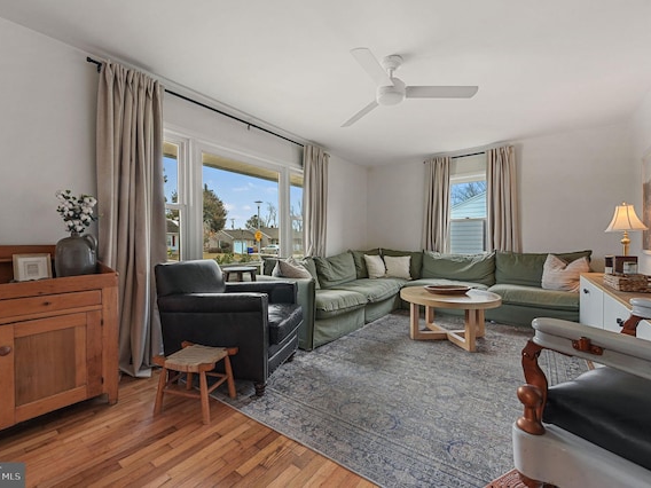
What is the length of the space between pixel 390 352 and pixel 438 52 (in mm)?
2453

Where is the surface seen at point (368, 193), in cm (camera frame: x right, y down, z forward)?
(79, -95, 576)

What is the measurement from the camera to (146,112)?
95.0 inches

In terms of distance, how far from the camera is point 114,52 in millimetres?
2164

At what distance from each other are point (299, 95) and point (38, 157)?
2.07 metres

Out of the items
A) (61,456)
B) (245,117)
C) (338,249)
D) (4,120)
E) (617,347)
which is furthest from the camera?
(338,249)

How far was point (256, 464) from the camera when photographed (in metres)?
1.41

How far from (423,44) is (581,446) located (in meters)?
2.30

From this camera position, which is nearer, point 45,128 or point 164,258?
point 45,128

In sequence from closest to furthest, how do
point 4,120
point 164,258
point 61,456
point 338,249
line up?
point 61,456
point 4,120
point 164,258
point 338,249

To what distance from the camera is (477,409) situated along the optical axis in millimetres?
1896

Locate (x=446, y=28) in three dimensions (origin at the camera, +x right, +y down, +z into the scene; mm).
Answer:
(761, -1368, 1973)

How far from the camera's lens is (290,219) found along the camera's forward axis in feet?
13.8

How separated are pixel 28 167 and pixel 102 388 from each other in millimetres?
1511

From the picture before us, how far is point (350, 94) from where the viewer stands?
2852 mm

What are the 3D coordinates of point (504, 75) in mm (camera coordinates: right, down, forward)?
(1455, -1377, 2560)

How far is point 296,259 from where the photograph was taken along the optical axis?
12.4ft

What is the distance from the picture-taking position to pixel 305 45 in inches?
83.0

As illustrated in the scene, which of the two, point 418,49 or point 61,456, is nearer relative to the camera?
point 61,456

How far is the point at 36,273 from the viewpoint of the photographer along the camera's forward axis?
180cm

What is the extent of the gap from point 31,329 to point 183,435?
0.99 metres

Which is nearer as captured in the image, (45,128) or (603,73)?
(45,128)

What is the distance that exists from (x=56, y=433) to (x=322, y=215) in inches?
137
